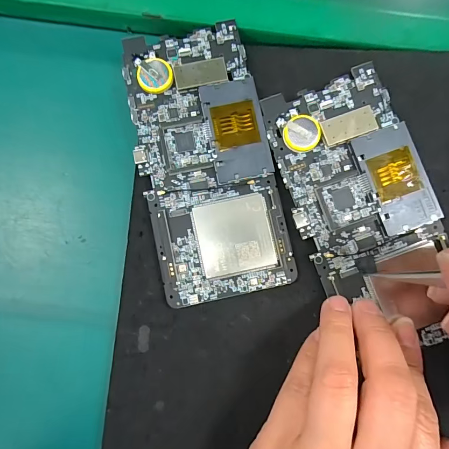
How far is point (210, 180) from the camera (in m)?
0.179
